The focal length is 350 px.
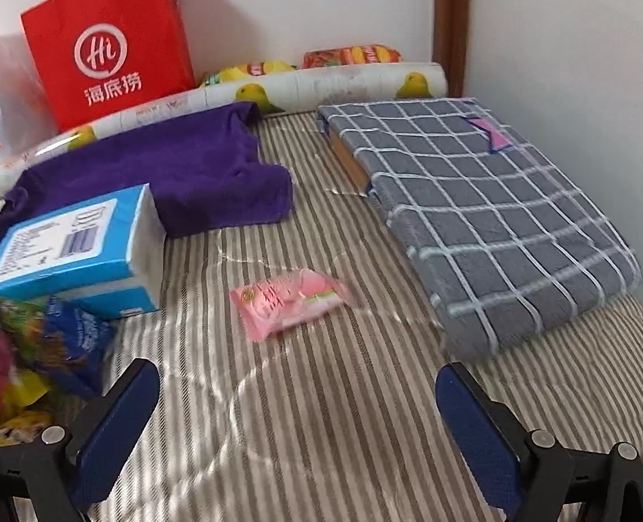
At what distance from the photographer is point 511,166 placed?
0.316 meters

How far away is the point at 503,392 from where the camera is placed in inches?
7.05

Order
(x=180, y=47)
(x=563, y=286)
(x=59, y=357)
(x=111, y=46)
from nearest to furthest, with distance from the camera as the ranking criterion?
(x=59, y=357)
(x=563, y=286)
(x=111, y=46)
(x=180, y=47)

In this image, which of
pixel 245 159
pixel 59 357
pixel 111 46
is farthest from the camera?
pixel 111 46

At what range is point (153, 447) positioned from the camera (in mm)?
160

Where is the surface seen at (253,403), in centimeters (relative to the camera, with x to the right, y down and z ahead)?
(-3.8, 8.1, 18.2)

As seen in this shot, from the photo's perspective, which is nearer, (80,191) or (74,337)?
(74,337)

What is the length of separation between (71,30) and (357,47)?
0.463 metres

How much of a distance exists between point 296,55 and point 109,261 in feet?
1.730

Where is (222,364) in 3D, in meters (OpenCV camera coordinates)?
(-0.060, 0.064, 0.200)

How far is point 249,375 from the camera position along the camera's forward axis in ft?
0.638

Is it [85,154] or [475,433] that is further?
[85,154]

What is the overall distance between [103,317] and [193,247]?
0.097 m

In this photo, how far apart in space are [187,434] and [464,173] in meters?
0.310

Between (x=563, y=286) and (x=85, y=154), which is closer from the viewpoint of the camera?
(x=563, y=286)

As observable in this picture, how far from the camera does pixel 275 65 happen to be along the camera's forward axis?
1.646 feet

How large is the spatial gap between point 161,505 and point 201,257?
18.8cm

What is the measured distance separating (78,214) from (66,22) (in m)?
0.349

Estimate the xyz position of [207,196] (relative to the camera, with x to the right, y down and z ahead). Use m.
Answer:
(-0.094, -0.054, 0.273)

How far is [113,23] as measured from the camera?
32.7 cm

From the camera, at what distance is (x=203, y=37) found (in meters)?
0.479

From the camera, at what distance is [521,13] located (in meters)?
0.363

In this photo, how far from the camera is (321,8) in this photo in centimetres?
49.2
